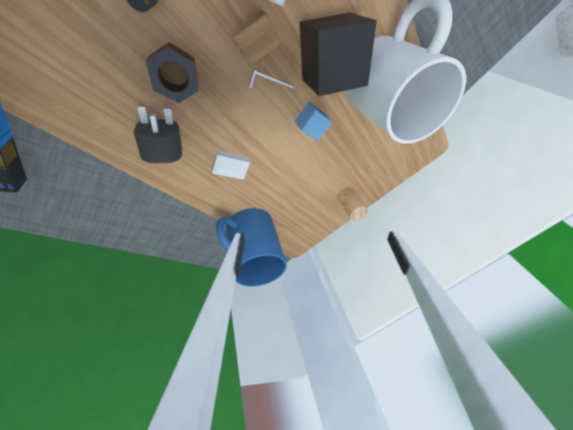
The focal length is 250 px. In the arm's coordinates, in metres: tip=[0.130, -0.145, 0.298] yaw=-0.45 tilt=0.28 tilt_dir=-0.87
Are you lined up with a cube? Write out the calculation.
Cube: at (312, 121)
Going straight down, the gripper lands at: (249, 93)
Gap right in the picture ≈ 0.064 m
Gap up in the picture ≈ -0.027 m
Picture right, in the arm's axes = (cos(yaw), sin(yaw)) = (cos(-0.45), sin(-0.45)) = (0.900, -0.435)
Picture up, in the arm's axes = (-sin(yaw), cos(yaw)) = (0.435, 0.900)
Move = gap right × picture right + gap up × picture up = 0.064 × (0.900, -0.435) + (-0.027) × (0.435, 0.900) = (0.046, -0.052) m
New position = tip + move = (0.130, -0.145) + (0.046, -0.052) = (0.176, -0.197) m
Distance to move = √(0.046² + (-0.052)²) = 0.069 m
Lined up (within 0.02 m)? 0.069 ≥ 0.02, so no
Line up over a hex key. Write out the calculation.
Hex key: at (268, 77)
Going straight down, the gripper lands at: (249, 93)
Gap right in the picture ≈ 0.021 m
Gap up in the picture ≈ 0.014 m
Picture right, in the arm's axes = (cos(yaw), sin(yaw)) = (cos(-0.45), sin(-0.45)) = (0.900, -0.435)
Picture up, in the arm's axes = (-sin(yaw), cos(yaw)) = (0.435, 0.900)
Move = gap right × picture right + gap up × picture up = 0.021 × (0.900, -0.435) + 0.014 × (0.435, 0.900) = (0.025, 0.003) m
New position = tip + move = (0.130, -0.145) + (0.025, 0.003) = (0.155, -0.142) m
Distance to move = √(0.025² + 0.003²) = 0.025 m
Lined up already (within 0.02 m)? 0.025 ≥ 0.02, so no
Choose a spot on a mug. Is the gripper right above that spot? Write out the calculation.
Mug: at (254, 245)
Going straight down, the gripper lands at: (249, 93)
Gap right in the picture ≈ -0.022 m, ignoring height (the point only appears right of the landing spot because of the viewpoint)
Gap up in the picture ≈ -0.163 m
Picture right, in the arm's axes = (cos(yaw), sin(yaw)) = (cos(-0.45), sin(-0.45)) = (0.900, -0.435)
Picture up, in the arm's axes = (-sin(yaw), cos(yaw)) = (0.435, 0.900)
Move = gap right × picture right + gap up × picture up = -0.022 × (0.900, -0.435) + (-0.163) × (0.435, 0.900) = (-0.091, -0.137) m
New position = tip + move = (0.130, -0.145) + (-0.091, -0.137) = (0.039, -0.282) m
Distance to move = √((-0.091)² + (-0.137)²) = 0.164 m
Lined up (within 0.02 m)? 0.164 ≥ 0.02, so no
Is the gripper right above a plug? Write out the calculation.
Plug: at (158, 138)
Going straight down, the gripper lands at: (249, 93)
Gap right in the picture ≈ -0.093 m
Gap up in the picture ≈ -0.017 m
Picture right, in the arm's axes = (cos(yaw), sin(yaw)) = (cos(-0.45), sin(-0.45)) = (0.900, -0.435)
Picture up, in the arm's axes = (-sin(yaw), cos(yaw)) = (0.435, 0.900)
Move = gap right × picture right + gap up × picture up = -0.093 × (0.900, -0.435) + (-0.017) × (0.435, 0.900) = (-0.091, 0.025) m
New position = tip + move = (0.130, -0.145) + (-0.091, 0.025) = (0.039, -0.120) m
Distance to move = √((-0.091)² + 0.025²) = 0.094 m
Lined up (within 0.02 m)? 0.094 ≥ 0.02, so no
